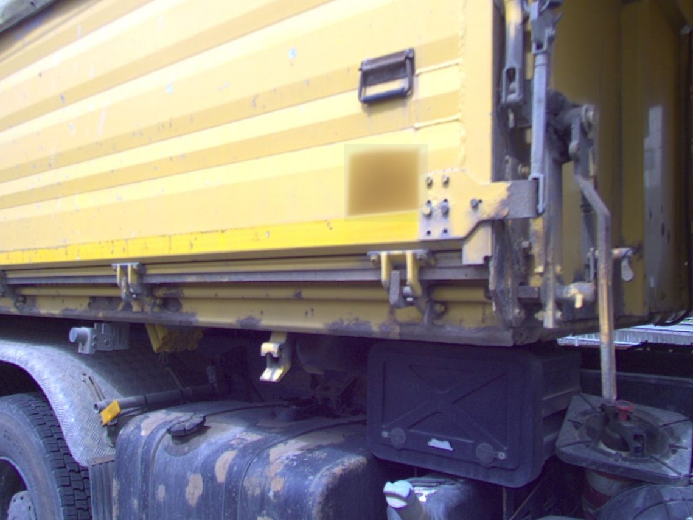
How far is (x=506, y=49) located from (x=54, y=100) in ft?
4.54

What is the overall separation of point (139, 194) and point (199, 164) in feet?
0.78

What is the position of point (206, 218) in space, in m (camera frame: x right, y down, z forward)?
(-0.43, -0.12, 1.85)

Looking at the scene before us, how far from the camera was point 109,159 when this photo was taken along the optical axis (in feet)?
5.31

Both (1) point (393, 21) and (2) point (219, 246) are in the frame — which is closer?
(1) point (393, 21)

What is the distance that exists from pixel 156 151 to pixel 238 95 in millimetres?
501

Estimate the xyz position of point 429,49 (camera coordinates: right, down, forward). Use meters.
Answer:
(0.15, -0.38, 1.15)

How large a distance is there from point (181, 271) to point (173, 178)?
0.42 metres

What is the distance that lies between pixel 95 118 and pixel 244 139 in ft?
1.43

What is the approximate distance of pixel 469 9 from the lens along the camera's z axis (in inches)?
45.2

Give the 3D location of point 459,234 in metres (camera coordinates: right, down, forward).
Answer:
(0.20, -0.05, 1.13)

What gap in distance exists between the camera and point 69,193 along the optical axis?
169 cm

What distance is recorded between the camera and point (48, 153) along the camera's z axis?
1.87 metres

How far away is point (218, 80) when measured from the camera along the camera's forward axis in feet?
4.99

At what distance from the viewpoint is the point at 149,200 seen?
6.28ft

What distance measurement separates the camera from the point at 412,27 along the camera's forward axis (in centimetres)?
112

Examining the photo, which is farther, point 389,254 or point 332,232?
point 332,232

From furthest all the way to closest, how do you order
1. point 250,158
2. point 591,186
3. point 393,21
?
point 250,158, point 591,186, point 393,21

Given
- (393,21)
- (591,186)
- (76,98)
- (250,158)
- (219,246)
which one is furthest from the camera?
(250,158)

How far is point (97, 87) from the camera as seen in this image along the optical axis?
1.56 m

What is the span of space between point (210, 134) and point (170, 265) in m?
0.48

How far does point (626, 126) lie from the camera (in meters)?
1.28

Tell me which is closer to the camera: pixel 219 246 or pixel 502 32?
pixel 502 32
